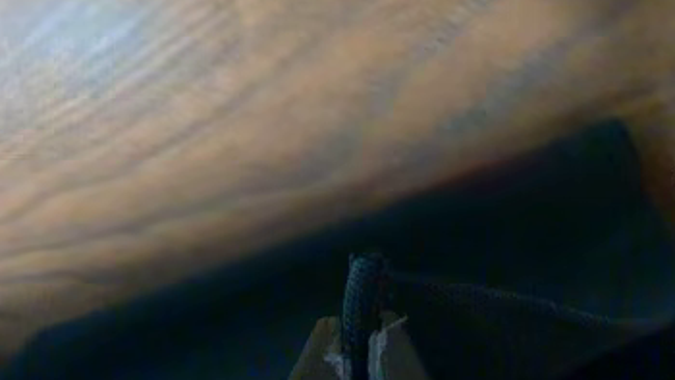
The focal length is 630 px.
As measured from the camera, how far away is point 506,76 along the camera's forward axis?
16.9cm

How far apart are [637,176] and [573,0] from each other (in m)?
0.047

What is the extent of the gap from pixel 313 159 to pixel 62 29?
145 mm

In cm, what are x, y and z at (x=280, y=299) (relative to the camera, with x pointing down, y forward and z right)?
(3.9, 22.8, -2.0)

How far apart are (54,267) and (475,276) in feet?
0.720

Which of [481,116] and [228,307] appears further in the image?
[228,307]

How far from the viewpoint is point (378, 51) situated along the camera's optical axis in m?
0.189

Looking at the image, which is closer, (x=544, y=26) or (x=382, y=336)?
(x=382, y=336)

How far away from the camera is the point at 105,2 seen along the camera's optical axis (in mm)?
257

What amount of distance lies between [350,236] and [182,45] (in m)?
0.098

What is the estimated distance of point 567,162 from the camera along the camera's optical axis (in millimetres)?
163

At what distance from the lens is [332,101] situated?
0.202 metres

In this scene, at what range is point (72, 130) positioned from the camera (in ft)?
0.937

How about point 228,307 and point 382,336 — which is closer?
point 382,336

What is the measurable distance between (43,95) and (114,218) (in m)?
0.071

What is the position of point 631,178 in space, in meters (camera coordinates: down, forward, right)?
(-0.003, 0.155, 0.074)

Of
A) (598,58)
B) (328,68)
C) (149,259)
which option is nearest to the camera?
(598,58)

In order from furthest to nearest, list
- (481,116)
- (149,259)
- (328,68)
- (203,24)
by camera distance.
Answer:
(149,259) > (203,24) > (328,68) > (481,116)

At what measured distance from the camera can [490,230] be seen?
0.180 meters

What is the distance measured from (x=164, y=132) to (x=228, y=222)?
0.151 feet

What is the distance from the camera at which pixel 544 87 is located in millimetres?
164

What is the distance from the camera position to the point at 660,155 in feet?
0.495

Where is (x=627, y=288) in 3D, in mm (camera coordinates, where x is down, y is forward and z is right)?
(25, 159, 74)
